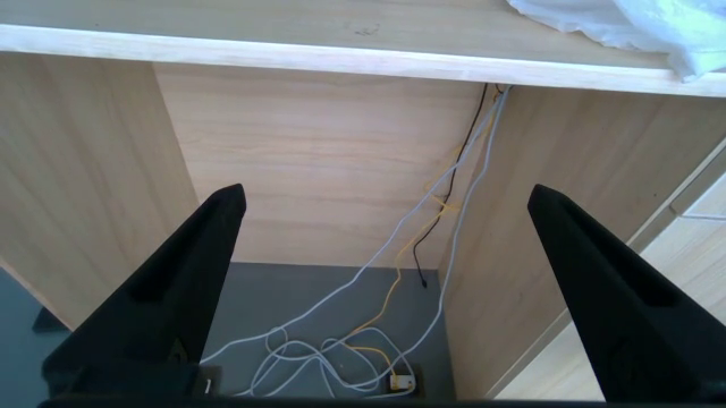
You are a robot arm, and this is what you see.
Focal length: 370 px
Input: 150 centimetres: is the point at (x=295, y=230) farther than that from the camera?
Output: No.
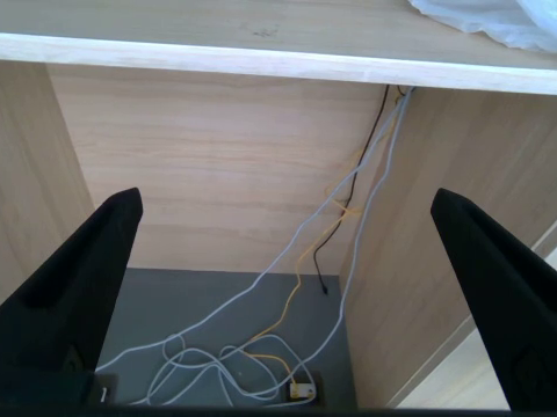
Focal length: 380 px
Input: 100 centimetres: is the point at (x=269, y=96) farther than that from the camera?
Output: No.
